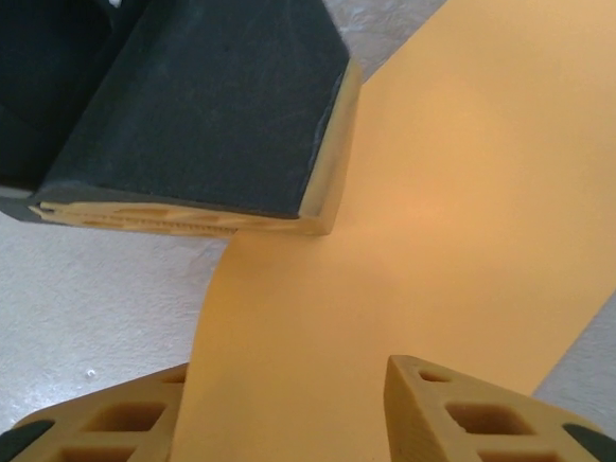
pixel (315,94) observed depth: 7.2 cm
camera depth of pixel (146,350): 13.5 cm
depth reading for pixel (297,381): 12.0 cm
